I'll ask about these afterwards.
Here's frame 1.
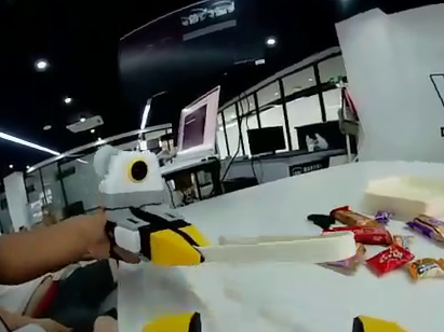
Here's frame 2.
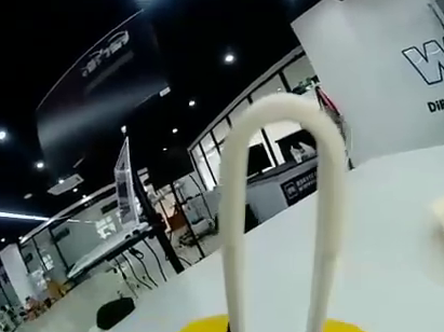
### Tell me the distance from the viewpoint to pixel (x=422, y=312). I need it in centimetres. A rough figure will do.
9

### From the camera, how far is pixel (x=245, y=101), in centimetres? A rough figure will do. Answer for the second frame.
454

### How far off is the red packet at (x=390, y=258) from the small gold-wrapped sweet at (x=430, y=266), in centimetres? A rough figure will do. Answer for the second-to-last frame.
4

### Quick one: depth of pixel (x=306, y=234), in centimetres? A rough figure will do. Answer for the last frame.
38

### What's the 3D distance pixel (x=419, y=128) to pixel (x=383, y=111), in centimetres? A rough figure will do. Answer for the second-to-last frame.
47

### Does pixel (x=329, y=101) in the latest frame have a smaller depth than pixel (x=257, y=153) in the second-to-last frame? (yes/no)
Yes

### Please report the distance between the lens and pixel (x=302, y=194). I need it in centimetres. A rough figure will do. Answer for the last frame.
208

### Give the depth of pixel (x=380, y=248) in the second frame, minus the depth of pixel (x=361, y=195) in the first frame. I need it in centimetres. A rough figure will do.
-21

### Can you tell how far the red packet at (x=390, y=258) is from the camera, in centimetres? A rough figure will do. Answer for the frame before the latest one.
16

